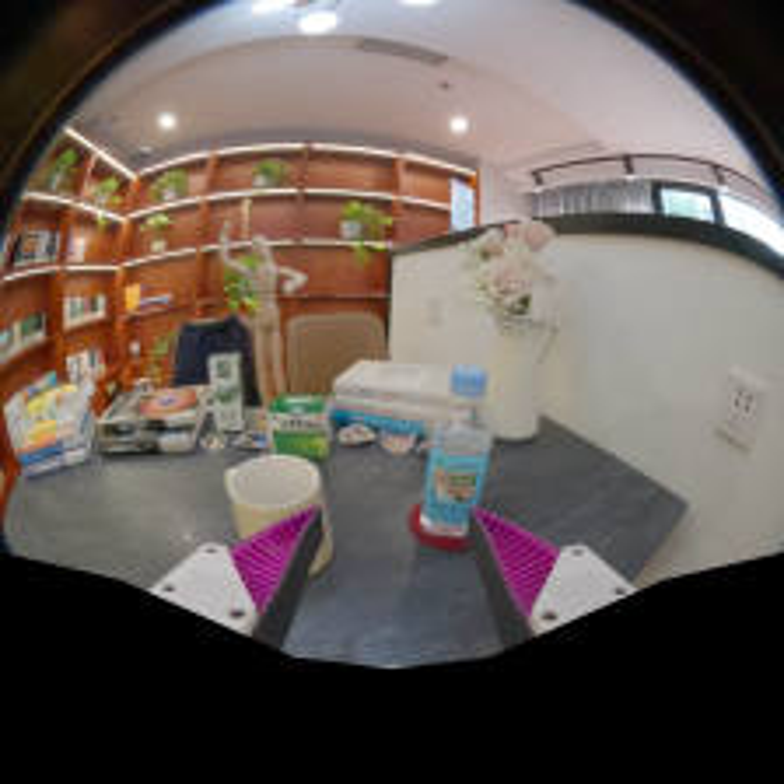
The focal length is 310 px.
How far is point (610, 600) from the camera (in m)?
0.05
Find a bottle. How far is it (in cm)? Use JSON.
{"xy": [460, 456], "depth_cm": 25.3}
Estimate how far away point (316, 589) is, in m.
0.21
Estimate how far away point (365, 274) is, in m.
2.41
